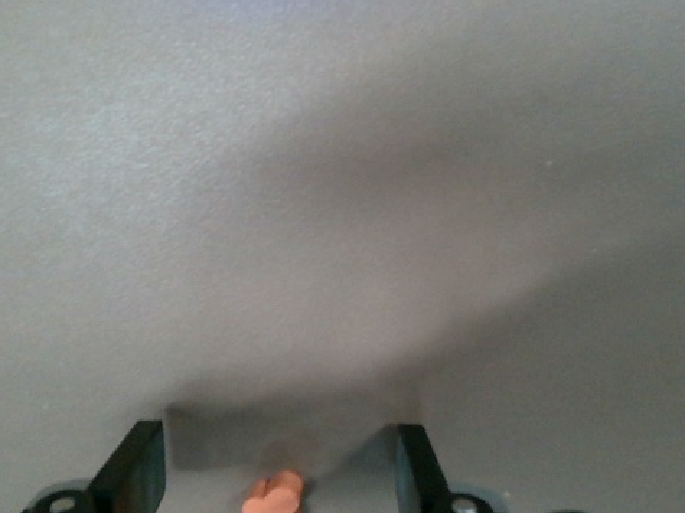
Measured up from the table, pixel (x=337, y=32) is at 0.0 cm.
